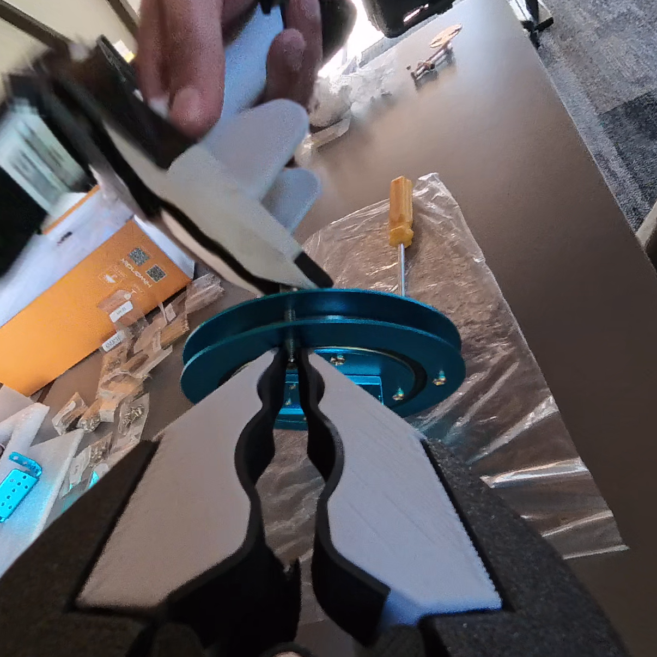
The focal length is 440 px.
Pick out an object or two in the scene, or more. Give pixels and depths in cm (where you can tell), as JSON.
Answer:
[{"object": "clear plastic bag", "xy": [507, 438]}, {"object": "brown table", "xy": [564, 156], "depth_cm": 31.3}, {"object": "yellow-handled screwdriver", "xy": [399, 212], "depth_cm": 34.0}, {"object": "blue double-disc assembly", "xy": [337, 325], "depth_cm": 14.2}, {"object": "orange box", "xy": [88, 291], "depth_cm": 46.6}]

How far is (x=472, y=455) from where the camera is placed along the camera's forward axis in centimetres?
20.0

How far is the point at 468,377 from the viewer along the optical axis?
9.07 inches

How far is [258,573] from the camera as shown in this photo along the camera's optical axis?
0.07 metres

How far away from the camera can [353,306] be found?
0.486 feet

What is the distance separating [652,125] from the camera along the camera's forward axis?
1432 millimetres

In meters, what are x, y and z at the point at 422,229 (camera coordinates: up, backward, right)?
(0.066, -0.338, 0.065)

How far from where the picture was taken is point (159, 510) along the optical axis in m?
0.07

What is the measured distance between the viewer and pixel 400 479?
0.08 meters

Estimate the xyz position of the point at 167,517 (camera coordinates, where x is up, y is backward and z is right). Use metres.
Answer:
(-0.034, -0.070, -0.028)

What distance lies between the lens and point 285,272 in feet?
0.50
